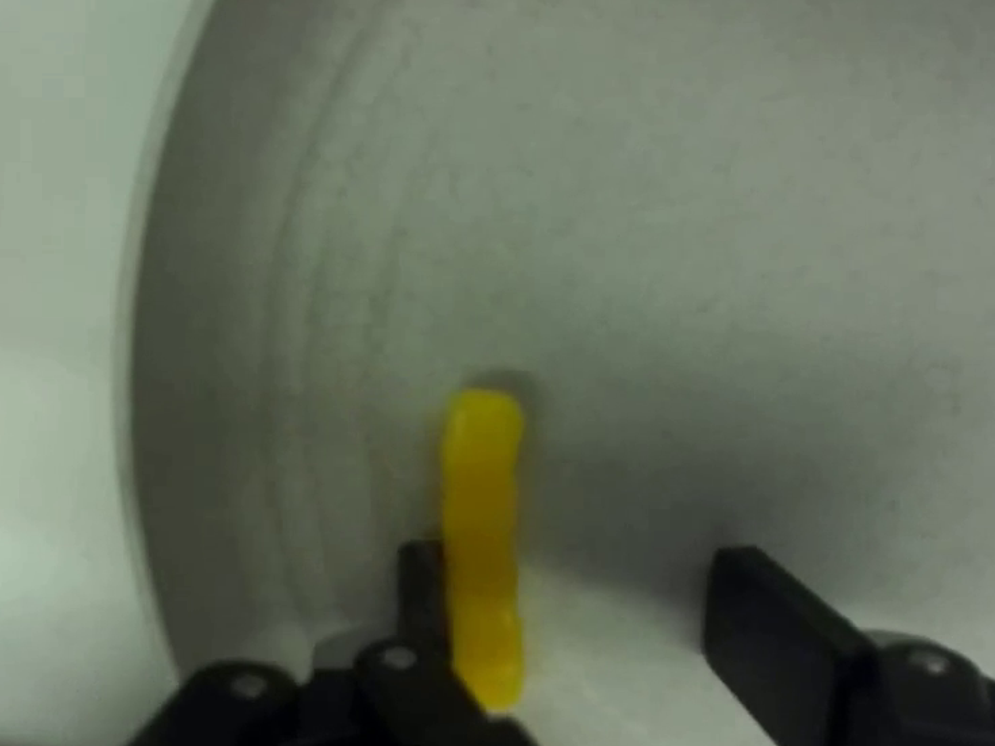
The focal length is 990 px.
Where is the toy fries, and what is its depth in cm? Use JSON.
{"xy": [482, 531], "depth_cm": 16.0}
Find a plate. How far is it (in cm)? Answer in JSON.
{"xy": [810, 259], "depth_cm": 15.9}
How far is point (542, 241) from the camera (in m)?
0.16
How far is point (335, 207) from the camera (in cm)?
15.4
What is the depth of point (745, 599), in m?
0.15
